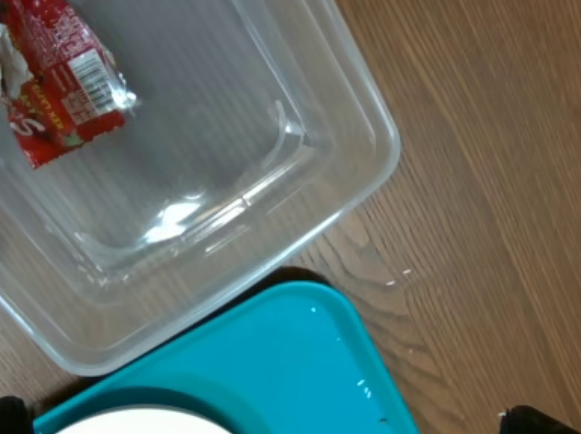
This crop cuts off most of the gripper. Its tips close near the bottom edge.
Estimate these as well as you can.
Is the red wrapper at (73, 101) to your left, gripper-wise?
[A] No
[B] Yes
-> [B]
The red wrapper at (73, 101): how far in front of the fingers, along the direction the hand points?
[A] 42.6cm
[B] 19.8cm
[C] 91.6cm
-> [B]
